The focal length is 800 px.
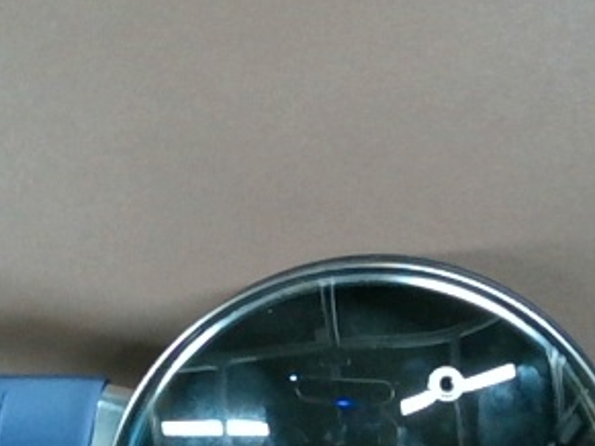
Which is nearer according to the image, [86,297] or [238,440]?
[238,440]

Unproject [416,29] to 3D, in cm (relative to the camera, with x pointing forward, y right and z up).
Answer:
(32.1, 4.7, 7.5)

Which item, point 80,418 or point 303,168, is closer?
point 80,418

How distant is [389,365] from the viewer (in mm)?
254

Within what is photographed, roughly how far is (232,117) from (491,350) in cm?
14.5

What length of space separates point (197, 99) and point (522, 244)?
143 mm

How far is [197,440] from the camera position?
0.252 m

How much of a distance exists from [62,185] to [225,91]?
0.077 metres

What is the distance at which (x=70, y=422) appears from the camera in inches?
10.04

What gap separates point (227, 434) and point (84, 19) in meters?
0.176

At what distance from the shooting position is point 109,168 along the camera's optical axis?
33.1 centimetres

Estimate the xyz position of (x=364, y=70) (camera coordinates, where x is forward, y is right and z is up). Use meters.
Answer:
(0.323, 0.027, 0.059)

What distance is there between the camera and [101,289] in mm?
332

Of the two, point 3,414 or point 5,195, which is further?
point 5,195

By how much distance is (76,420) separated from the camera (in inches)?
10.06

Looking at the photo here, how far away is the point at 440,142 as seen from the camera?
1.055 feet

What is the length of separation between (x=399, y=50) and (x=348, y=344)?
129 mm

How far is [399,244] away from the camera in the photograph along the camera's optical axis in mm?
324

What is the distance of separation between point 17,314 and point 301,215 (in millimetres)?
125

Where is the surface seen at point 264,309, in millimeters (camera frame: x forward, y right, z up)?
(243, -10, -27)

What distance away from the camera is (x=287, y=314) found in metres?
0.246
